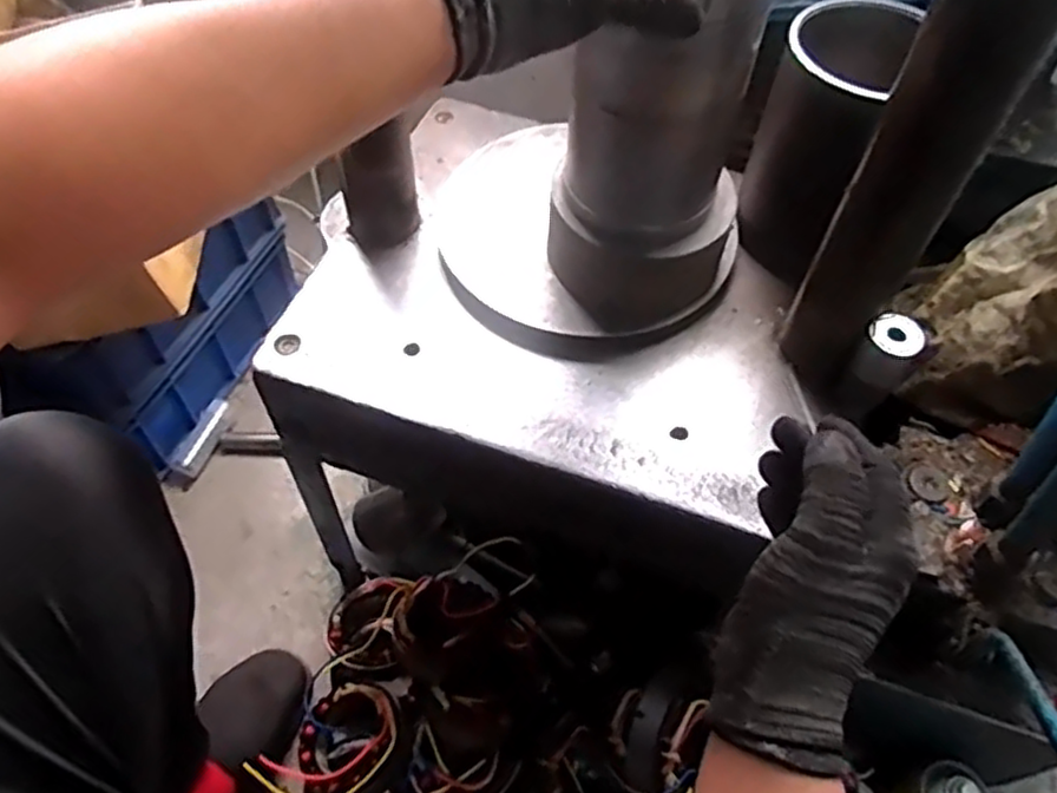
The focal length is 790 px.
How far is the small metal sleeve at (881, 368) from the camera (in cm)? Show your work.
Endpoints: (910, 316), (852, 422)
Real size ≈ 9.2 cm
Size in pixels = sqrt((910 - 852)^2 + (422 - 316)^2) = 121 px
Depth = focal length * real size / size in pixels = 790 * 9.2 / 121 = 60.1 cm
